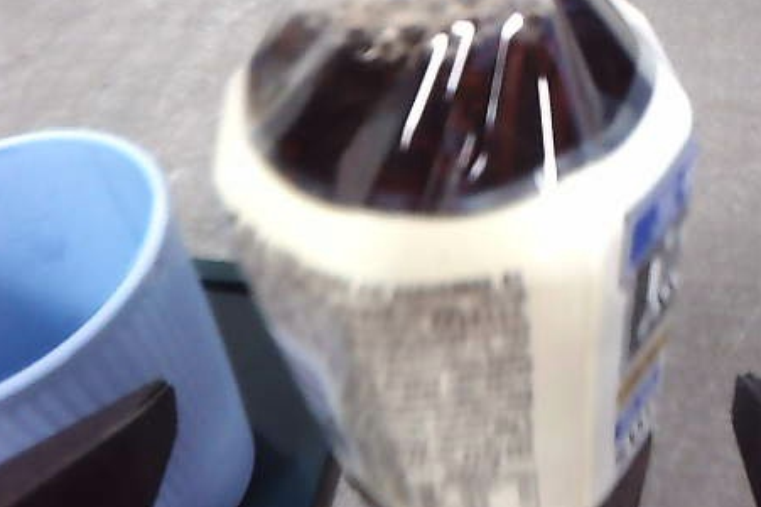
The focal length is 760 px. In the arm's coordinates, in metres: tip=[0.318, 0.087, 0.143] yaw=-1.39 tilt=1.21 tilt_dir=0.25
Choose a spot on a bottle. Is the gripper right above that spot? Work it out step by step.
Bottle: pixel (453, 154)
Spot straight below the gripper: (459, 401)
Gap right in the image ≈ 0.010 m
Gap up in the image ≈ -0.009 m (as if seen from straight overhead; perspective puts the point's pixel above the landing spot)
Image right, in the arm's axes = (cos(yaw), sin(yaw)) = (cos(-1.39), sin(-1.39)) = (0.180, -0.984)
Image up, in the arm's axes = (-sin(yaw), cos(yaw)) = (0.984, 0.180)
Move = gap right × image right + gap up × image up = 0.010 × (0.180, -0.984) + (-0.009) × (0.984, 0.180) = (-0.007, -0.011) m
New position = tip + move = (0.318, 0.087) + (-0.007, -0.011) = (0.311, 0.076) m
Distance to move = √((-0.007)² + (-0.011)²) = 0.013 m
Lined up (within 0.02 m)? 0.013 < 0.02, so yes
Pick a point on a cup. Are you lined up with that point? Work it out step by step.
Cup: pixel (53, 296)
Spot straight below the gripper: (459, 401)
Gap right in the image ≈ -0.124 m
Gap up in the image ≈ 0.076 m
Image right, in the arm's axes = (cos(yaw), sin(yaw)) = (cos(-1.39), sin(-1.39)) = (0.180, -0.984)
Image up, in the arm's axes = (-sin(yaw), cos(yaw)) = (0.984, 0.180)
Move = gap right × image right + gap up × image up = -0.124 × (0.180, -0.984) + 0.076 × (0.984, 0.180) = (0.052, 0.136) m
New position = tip + move = (0.318, 0.087) + (0.052, 0.136) = (0.370, 0.223) m
Distance to move = √(0.052² + 0.136²) = 0.146 m
Lined up (within 0.02 m)? 0.146 ≥ 0.02, so no
